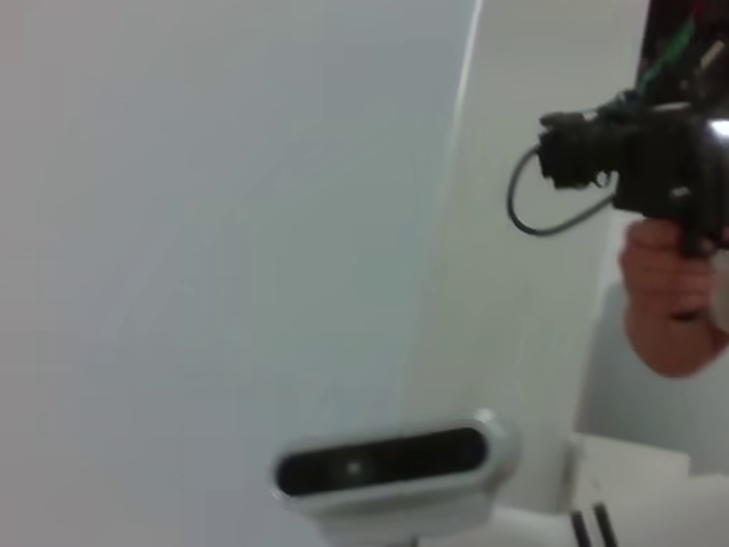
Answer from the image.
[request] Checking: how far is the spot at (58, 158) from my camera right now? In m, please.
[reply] 0.811
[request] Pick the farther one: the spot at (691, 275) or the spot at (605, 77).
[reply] spot at (605, 77)
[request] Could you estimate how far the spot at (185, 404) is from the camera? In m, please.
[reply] 0.783
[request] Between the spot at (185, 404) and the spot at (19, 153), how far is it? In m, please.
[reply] 0.237
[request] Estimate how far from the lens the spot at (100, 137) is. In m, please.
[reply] 0.814
